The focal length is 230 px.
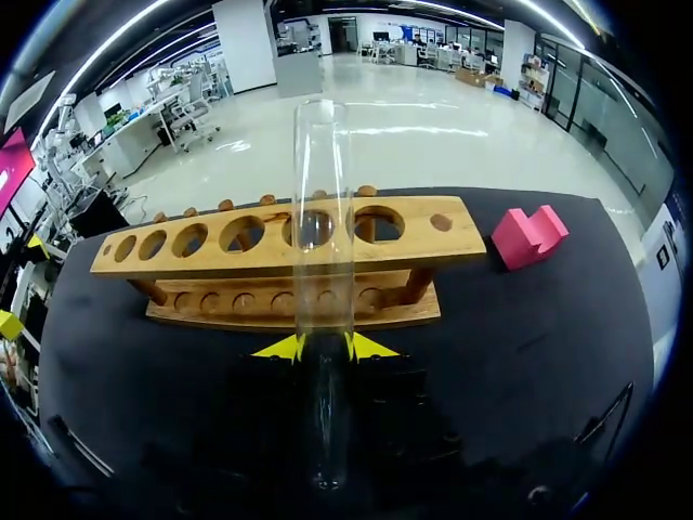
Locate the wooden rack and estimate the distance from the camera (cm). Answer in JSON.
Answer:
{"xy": [287, 245], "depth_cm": 9.0}

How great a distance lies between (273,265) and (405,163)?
1.785 metres

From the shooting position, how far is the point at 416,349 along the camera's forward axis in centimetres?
13.5

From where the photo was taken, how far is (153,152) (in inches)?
99.18

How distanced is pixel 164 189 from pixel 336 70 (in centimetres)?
412.2

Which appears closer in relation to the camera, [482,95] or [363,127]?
[363,127]

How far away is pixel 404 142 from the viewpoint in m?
1.815

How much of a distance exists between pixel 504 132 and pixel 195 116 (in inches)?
152.21

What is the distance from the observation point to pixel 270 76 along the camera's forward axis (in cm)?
337.8

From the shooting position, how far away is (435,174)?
1523 millimetres

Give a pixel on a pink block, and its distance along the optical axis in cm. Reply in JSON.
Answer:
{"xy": [528, 236], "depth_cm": 13.6}

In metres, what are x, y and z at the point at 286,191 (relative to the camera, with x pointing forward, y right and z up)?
(1.495, -0.311, 0.412)

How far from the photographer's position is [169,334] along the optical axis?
15.1cm

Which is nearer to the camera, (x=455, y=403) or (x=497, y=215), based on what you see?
(x=455, y=403)

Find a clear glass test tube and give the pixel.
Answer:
[322,249]

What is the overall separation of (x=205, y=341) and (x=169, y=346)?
40 millimetres

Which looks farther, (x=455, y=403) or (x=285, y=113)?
(x=285, y=113)

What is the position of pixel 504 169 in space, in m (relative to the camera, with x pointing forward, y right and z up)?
(1.565, 1.578, 0.758)

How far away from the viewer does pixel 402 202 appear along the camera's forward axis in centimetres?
9.8

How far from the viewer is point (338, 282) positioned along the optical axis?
8.1cm
